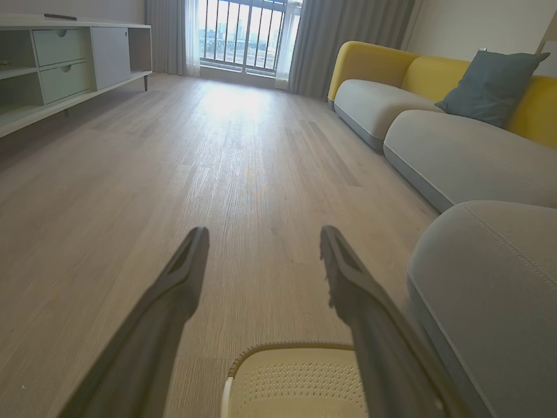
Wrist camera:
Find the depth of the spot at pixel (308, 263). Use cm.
87.3 centimeters

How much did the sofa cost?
I can't tell from a photo.

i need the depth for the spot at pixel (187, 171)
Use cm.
124.7 centimeters

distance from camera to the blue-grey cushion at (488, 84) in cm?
148.4 centimeters

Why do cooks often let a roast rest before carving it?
Resting helps the meat keep more of its juices when it is sliced.

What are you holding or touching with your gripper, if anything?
I don't appear to be holding anything between my fingers.

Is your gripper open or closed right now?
My gripper is open, with a wide gap between its fingers.

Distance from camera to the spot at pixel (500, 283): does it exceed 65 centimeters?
no

